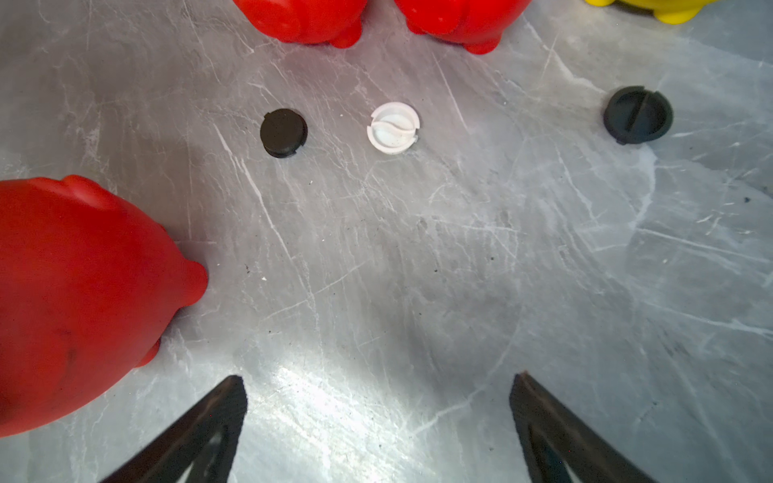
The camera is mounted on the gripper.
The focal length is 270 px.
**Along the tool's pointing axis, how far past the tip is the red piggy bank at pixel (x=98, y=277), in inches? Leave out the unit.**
1.5

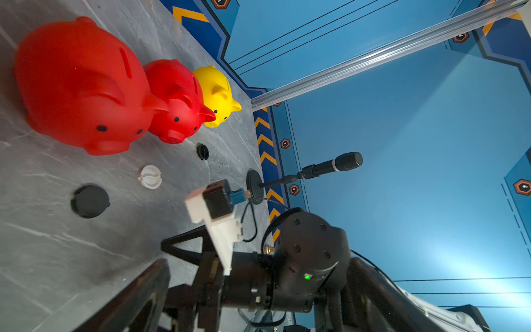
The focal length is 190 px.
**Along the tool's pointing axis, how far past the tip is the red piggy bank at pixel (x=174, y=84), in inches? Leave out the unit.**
8.4

